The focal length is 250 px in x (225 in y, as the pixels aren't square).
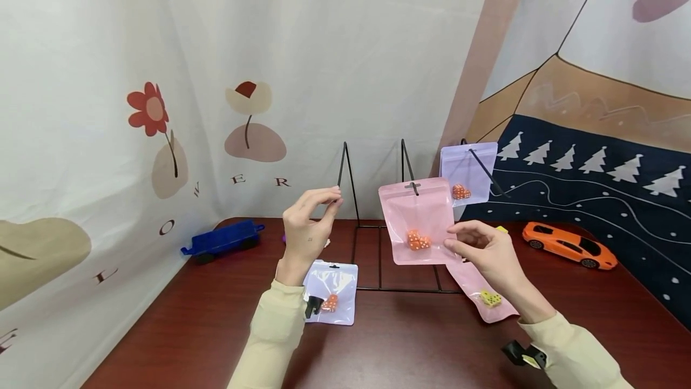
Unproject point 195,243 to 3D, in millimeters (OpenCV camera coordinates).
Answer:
(-390, 135, 623)

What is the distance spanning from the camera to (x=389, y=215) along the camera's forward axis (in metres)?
0.405

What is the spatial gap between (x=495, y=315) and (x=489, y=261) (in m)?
0.200

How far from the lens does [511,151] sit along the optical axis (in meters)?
0.567

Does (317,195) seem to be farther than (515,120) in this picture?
No

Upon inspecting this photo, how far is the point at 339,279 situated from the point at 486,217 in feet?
1.426

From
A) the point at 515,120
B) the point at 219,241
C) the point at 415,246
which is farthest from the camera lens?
the point at 219,241

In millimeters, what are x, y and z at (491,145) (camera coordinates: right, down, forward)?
(255, -99, 475)

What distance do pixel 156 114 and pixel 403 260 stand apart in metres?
0.491

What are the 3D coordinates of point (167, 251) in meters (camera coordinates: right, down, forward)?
(-0.400, 0.135, 0.541)

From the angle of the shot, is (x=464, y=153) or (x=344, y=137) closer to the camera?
(x=464, y=153)

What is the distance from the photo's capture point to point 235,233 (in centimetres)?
64.3

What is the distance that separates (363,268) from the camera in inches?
22.98

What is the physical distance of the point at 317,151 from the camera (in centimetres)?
59.4

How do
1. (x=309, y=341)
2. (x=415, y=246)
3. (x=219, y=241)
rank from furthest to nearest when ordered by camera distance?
(x=219, y=241) → (x=309, y=341) → (x=415, y=246)

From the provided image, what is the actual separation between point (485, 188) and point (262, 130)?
1.643 ft

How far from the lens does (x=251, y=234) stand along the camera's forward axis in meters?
0.642

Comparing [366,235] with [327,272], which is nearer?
[327,272]

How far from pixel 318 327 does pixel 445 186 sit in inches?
14.32

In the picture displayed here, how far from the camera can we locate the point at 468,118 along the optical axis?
516 millimetres

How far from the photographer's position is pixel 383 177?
617 mm

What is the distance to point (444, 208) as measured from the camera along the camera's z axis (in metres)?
0.380

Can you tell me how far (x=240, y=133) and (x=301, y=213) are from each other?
0.351 m
